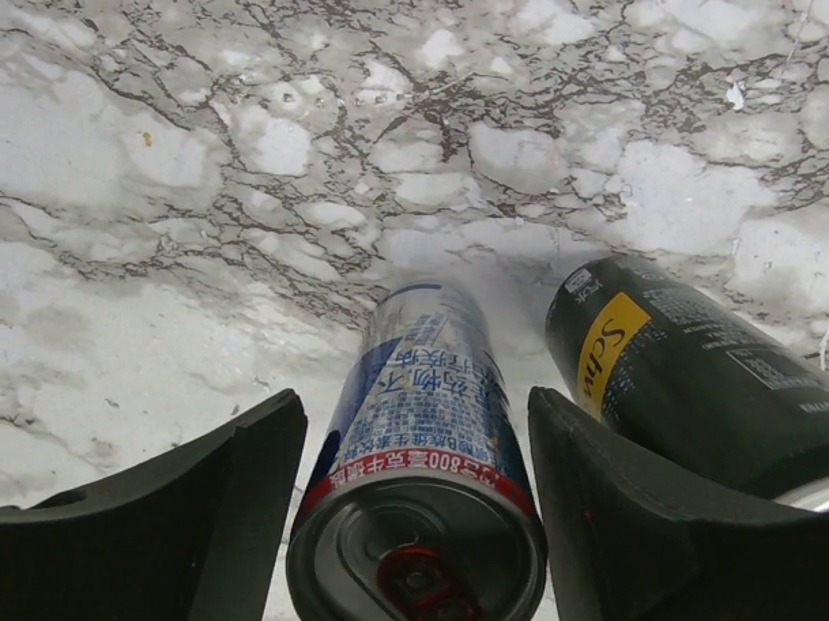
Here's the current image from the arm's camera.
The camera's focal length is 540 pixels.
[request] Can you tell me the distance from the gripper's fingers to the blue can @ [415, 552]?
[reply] approximately 0.054 m
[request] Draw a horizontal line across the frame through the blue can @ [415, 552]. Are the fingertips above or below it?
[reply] above
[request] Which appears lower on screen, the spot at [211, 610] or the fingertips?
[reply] the spot at [211, 610]
